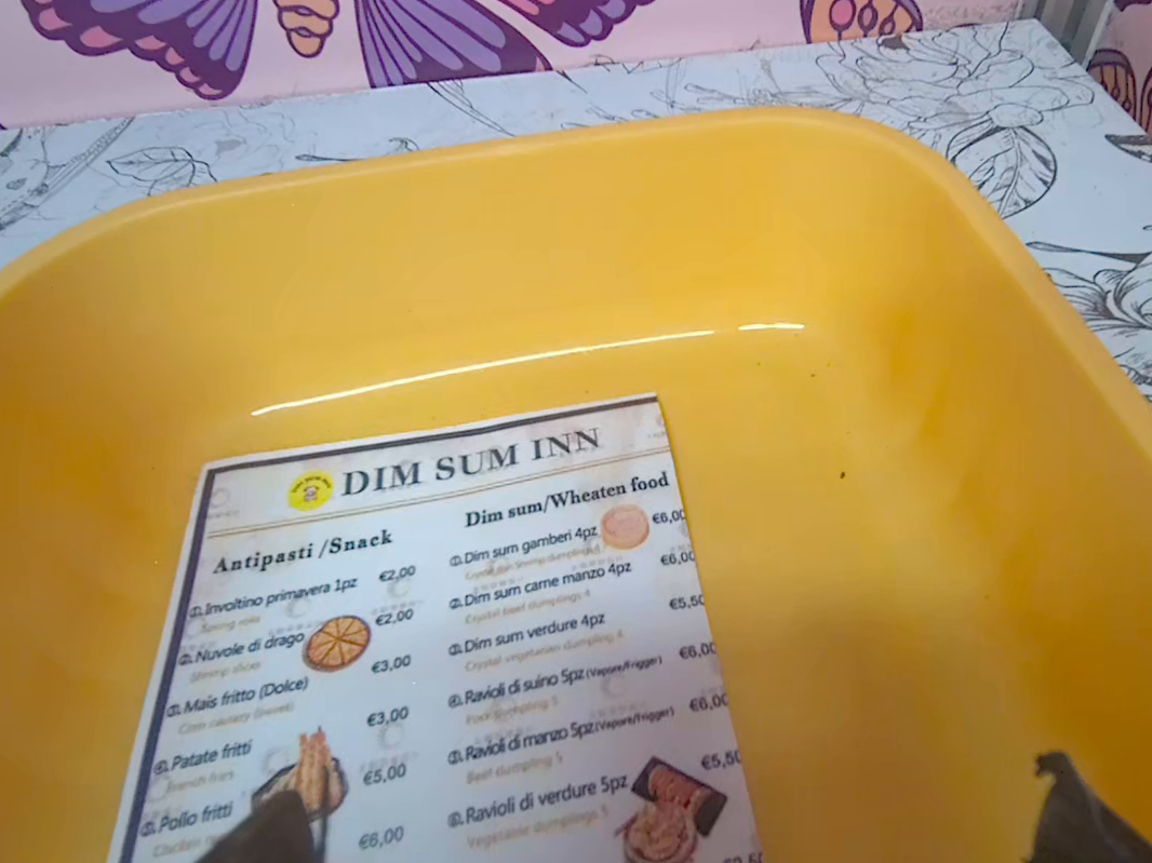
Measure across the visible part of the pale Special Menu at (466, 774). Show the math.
True span ~ 14.1 cm
Opposite edges: (119, 829), (733, 733)
Apparent span = sqrt((733 - 119)**2 + (829 - 733)**2) = 621 px
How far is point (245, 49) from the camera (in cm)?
38.7
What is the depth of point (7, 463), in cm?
17.0
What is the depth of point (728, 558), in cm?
20.0
